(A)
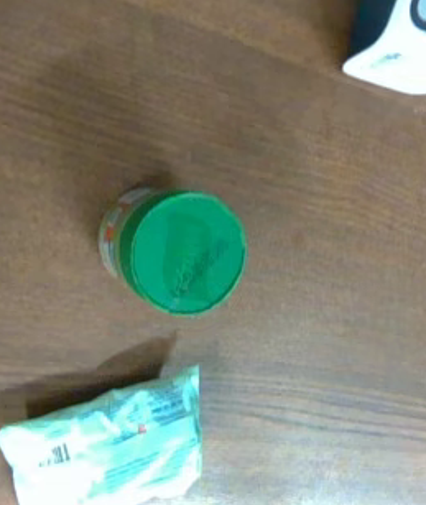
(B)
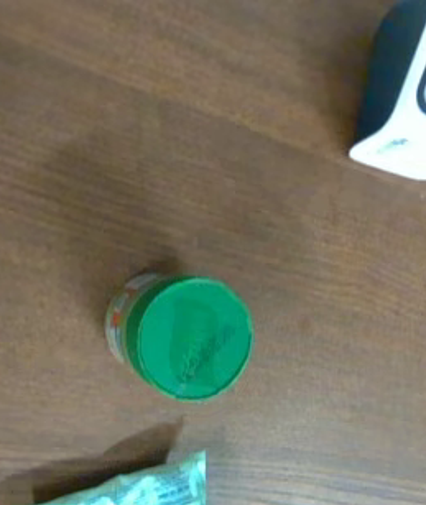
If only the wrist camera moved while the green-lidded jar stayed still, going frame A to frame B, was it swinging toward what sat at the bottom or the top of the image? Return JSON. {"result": "the top"}
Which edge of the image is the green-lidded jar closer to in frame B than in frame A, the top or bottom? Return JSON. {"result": "bottom"}
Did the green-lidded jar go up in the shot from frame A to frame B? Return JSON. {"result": "no"}
